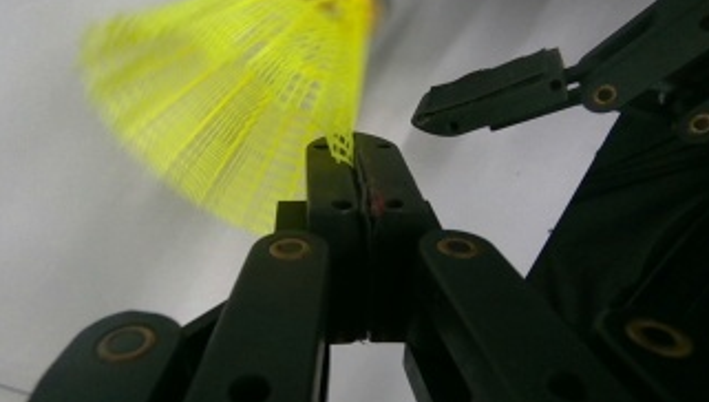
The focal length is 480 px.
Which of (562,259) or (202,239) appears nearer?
(202,239)

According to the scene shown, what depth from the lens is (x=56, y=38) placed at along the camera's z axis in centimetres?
13.5

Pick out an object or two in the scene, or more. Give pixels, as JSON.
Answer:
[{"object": "yellow mesh skirt", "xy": [230, 96]}]

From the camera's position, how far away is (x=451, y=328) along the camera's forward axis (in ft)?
0.22

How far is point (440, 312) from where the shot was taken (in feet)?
0.23

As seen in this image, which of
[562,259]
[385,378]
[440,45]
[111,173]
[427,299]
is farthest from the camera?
[562,259]

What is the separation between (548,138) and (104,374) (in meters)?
0.18

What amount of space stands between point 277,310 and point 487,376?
1.07 inches

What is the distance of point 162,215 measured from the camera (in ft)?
0.51

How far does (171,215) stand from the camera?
15.6cm

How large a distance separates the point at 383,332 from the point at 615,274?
24.1cm

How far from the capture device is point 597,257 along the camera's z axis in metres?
0.28

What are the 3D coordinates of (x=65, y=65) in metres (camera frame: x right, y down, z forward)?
(-0.086, -0.041, 0.137)

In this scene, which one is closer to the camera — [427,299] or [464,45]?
[427,299]

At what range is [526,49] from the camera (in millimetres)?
185

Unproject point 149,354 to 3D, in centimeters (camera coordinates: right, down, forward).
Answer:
(-2.5, 1.9, 5.6)

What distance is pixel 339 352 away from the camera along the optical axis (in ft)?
0.61

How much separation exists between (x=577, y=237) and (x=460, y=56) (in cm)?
15.9
